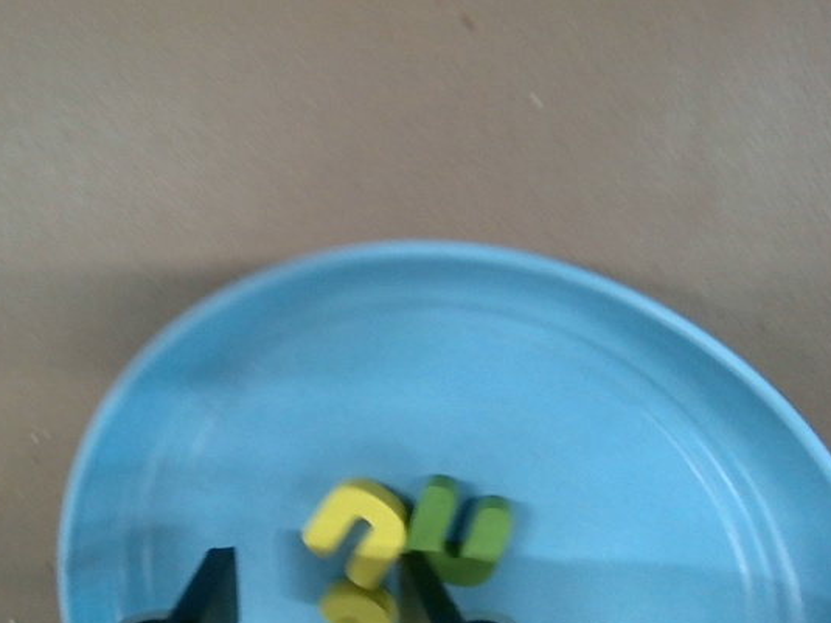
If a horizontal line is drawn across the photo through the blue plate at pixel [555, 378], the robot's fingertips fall below it.
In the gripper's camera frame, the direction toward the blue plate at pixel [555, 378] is up.
